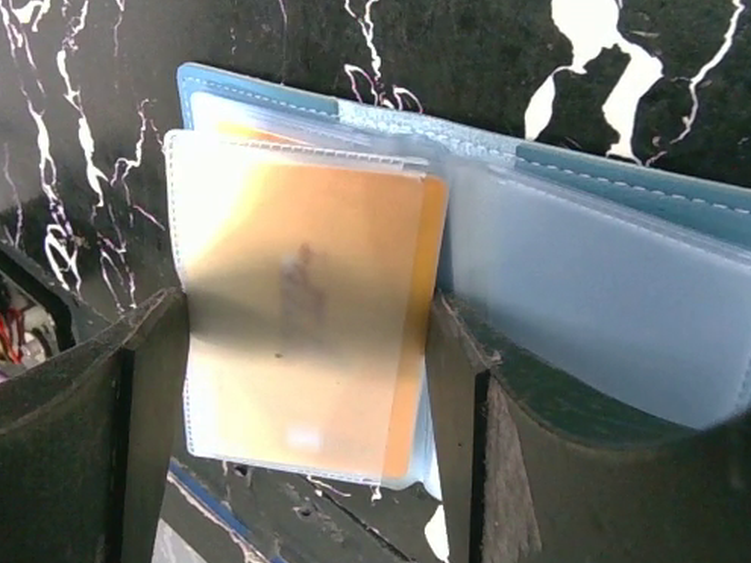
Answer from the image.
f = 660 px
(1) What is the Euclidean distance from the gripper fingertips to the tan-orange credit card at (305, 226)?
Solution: 2.4 centimeters
